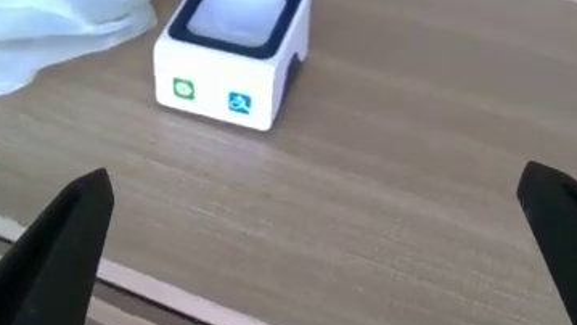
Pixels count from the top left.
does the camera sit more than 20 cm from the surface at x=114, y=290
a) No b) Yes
b) Yes
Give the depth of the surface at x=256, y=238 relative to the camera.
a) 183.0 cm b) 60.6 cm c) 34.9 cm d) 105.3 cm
c) 34.9 cm
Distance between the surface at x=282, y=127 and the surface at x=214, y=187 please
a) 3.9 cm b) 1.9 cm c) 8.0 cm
c) 8.0 cm
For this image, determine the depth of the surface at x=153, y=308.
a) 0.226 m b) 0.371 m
b) 0.371 m
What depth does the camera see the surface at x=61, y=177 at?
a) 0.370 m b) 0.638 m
a) 0.370 m
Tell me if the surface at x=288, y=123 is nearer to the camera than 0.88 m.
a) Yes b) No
a) Yes
